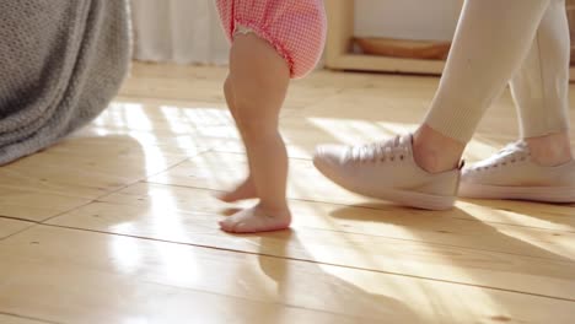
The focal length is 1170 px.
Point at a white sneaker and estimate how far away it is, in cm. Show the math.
Position in the image: (387, 173)
Opposite edges: (315, 155), (456, 193)
Apparent size = sqrt((456 - 315)^2 + (193 - 155)^2) = 146 px
True size ≈ 25.4 cm
Depth = focal length * true size / apparent size = 1170 * 25.4 / 146 = 203.5 cm
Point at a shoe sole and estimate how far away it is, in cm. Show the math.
Position in the image: (392, 193)
Opposite edges: (313, 165), (451, 208)
Apparent size = sqrt((451 - 313)^2 + (208 - 165)^2) = 145 px
True size ≈ 24.9 cm
Depth = focal length * true size / apparent size = 1170 * 24.9 / 145 = 200.9 cm
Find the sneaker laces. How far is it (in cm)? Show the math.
Position in the image: (379, 151)
Opposite edges: (349, 155), (407, 147)
Apparent size = sqrt((407 - 349)^2 + (155 - 147)^2) = 59 px
True size ≈ 10.2 cm
Depth = focal length * true size / apparent size = 1170 * 10.2 / 59 = 202.3 cm
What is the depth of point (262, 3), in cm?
177.5
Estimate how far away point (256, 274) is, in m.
1.72
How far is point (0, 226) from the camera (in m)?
1.91
